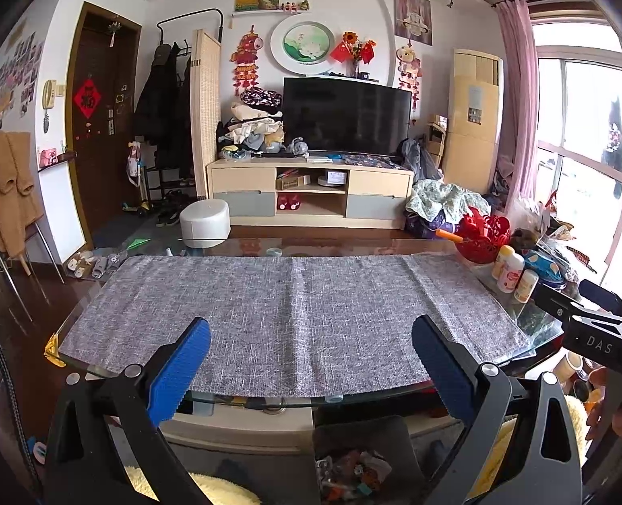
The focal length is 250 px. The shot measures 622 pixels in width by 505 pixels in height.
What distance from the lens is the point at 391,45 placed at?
1.55 metres

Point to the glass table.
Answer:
(272,400)

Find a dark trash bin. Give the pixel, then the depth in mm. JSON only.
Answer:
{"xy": [365, 444], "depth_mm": 363}

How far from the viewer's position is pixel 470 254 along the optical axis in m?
0.65

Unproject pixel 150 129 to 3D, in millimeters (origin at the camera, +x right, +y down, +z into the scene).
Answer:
(-1383, -1051, 1609)

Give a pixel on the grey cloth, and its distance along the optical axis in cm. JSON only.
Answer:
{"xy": [292, 312], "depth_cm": 47.1}

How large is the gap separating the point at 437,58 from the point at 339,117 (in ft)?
4.03

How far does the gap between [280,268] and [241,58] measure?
2.03 meters

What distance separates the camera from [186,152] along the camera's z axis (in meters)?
1.76

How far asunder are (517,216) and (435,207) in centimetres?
101.2

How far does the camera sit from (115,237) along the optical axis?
1.57 metres

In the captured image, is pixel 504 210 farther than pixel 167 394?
Yes

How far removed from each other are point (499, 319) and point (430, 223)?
1324 mm

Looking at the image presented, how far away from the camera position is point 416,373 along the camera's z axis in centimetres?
34.8

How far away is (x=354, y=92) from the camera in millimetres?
1709

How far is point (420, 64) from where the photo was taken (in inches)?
64.26

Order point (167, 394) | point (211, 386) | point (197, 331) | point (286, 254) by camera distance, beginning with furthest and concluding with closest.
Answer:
1. point (286, 254)
2. point (211, 386)
3. point (197, 331)
4. point (167, 394)

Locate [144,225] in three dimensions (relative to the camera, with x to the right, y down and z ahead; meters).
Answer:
(-1.404, -0.222, 1.746)

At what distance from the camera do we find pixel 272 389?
32.4 cm

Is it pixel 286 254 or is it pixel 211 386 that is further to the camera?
pixel 286 254
